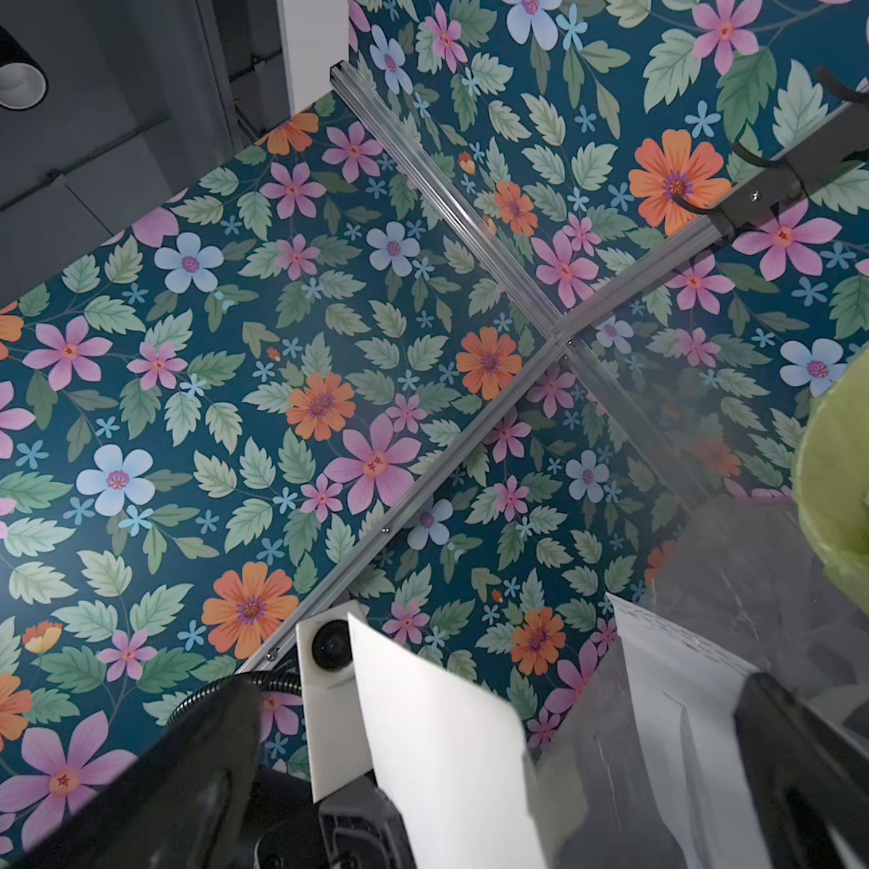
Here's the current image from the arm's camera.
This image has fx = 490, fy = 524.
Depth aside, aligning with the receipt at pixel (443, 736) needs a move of 10 millimeters left and 24 millimeters down.
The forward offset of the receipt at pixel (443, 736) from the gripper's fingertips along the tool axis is 8 millimeters.
